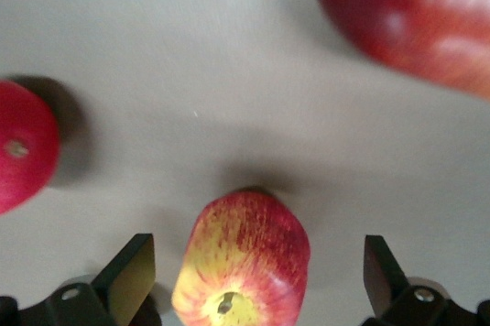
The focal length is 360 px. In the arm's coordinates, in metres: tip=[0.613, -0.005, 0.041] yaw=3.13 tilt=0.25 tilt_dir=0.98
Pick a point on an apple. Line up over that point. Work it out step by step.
Apple: at (246, 268)
Where the gripper would land: (259, 254)
Error right in the picture ≈ -0.004 m
Error up in the picture ≈ -0.001 m
Picture right, in the arm's axes = (cos(yaw), sin(yaw)) = (cos(3.13), sin(3.13)) = (-1.000, 0.012)
Picture up, in the arm's axes = (-sin(yaw), cos(yaw)) = (-0.012, -1.000)
Move = error right × picture right + error up × picture up = -0.004 × (-1.000, 0.012) + (-0.001) × (-0.012, -1.000) = (0.004, 0.001) m
New position = tip + move = (0.613, -0.005) + (0.004, 0.001) = (0.617, -0.004) m
Length of the move = √(0.004² + 0.001²) = 0.004 m
Lined up before the move (within 0.02 m)? 0.004 < 0.02, so yes
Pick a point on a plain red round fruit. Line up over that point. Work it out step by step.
Plain red round fruit: at (12, 149)
Where the gripper would land: (259, 254)
Error right in the picture ≈ -0.122 m
Error up in the picture ≈ 0.047 m
Picture right, in the arm's axes = (cos(yaw), sin(yaw)) = (cos(3.13), sin(3.13)) = (-1.000, 0.012)
Picture up, in the arm's axes = (-sin(yaw), cos(yaw)) = (-0.012, -1.000)
Move = error right × picture right + error up × picture up = -0.122 × (-1.000, 0.012) + 0.047 × (-0.012, -1.000) = (0.121, -0.048) m
New position = tip + move = (0.613, -0.005) + (0.121, -0.048) = (0.734, -0.053) m
Length of the move = √(0.121² + (-0.048)²) = 0.130 m
Lined up before the move (within 0.02 m)? 0.130 ≥ 0.02, so no
